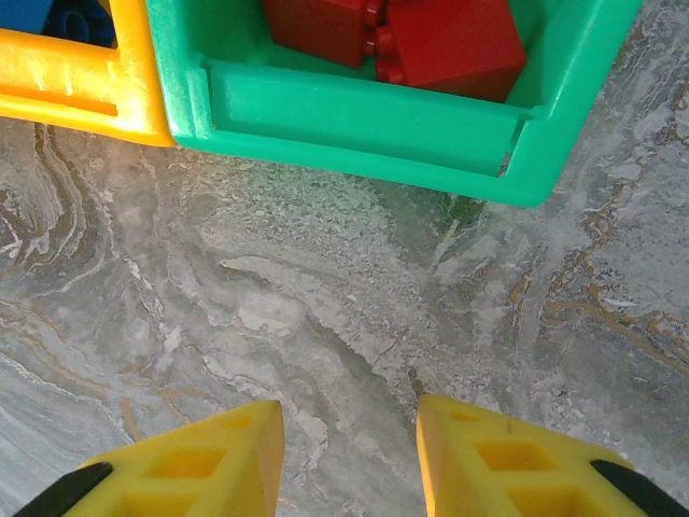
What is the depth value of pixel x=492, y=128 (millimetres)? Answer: 118 millimetres
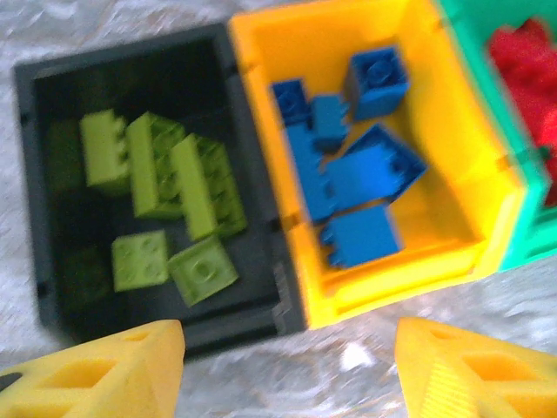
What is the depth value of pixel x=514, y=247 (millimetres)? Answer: 197 millimetres
